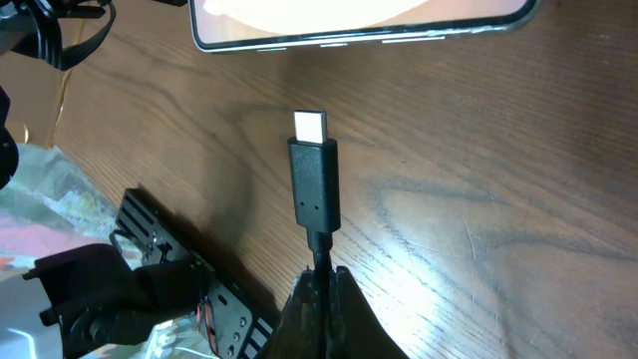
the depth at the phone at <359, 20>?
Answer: Approx. 64 mm
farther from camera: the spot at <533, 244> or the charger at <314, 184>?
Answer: The spot at <533, 244>
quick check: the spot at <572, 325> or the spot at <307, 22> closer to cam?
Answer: The spot at <307, 22>
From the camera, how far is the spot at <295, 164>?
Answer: Approx. 91 mm
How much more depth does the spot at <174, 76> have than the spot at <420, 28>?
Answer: Approx. 403 mm
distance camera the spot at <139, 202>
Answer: Approx. 463 mm
